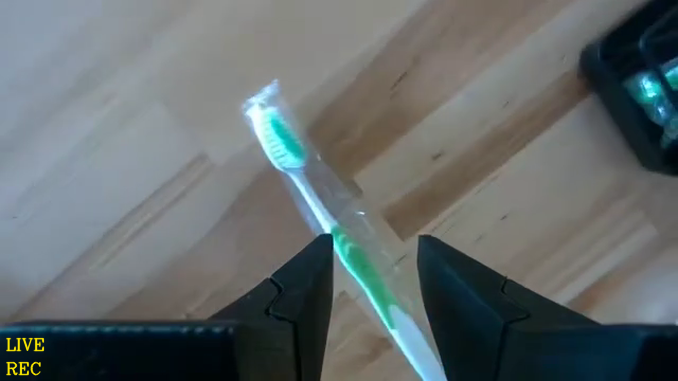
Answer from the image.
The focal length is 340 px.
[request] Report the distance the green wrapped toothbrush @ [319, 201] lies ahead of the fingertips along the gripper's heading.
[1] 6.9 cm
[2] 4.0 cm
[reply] [1] 6.9 cm
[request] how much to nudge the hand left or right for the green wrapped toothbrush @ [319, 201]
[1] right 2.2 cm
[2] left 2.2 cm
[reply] [2] left 2.2 cm
